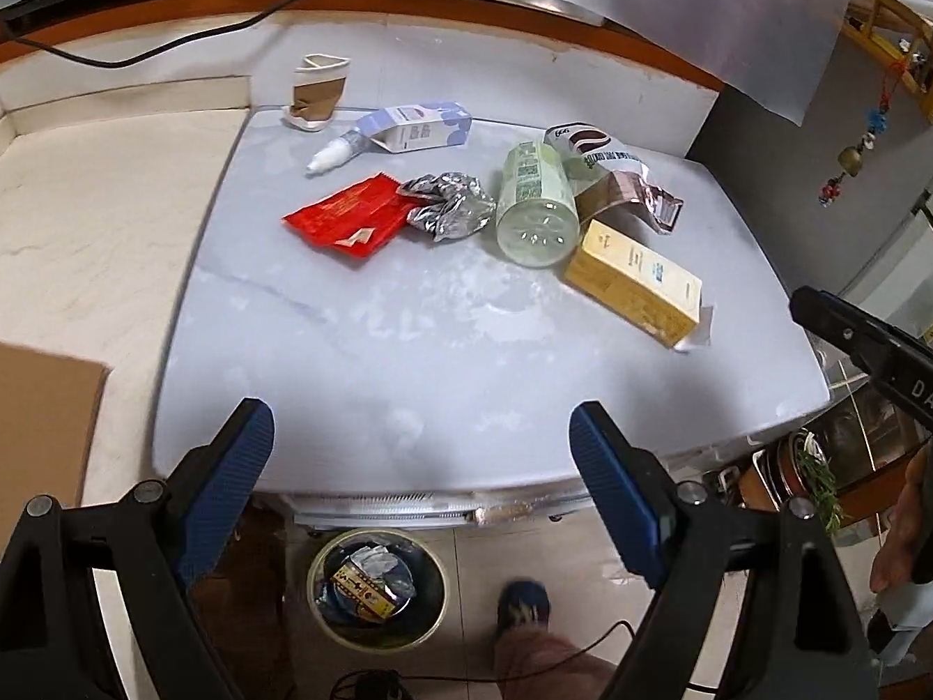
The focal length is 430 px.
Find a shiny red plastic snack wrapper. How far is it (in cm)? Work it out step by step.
Position in the image: (355, 220)
Edge pixels: (311, 243), (410, 198)
Apparent size = sqrt((410 - 311)**2 + (243 - 198)**2) = 109 px
Physical size ~ 9.1 cm
Depth = focal length * physical size / apparent size = 430 * 9.1 / 109 = 35.9 cm
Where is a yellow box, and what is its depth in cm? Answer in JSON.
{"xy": [637, 283], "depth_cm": 30.5}
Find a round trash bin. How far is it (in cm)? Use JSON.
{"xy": [374, 620], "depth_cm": 75.0}
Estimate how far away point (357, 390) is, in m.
0.277
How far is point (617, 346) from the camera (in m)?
0.325
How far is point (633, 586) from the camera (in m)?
0.888
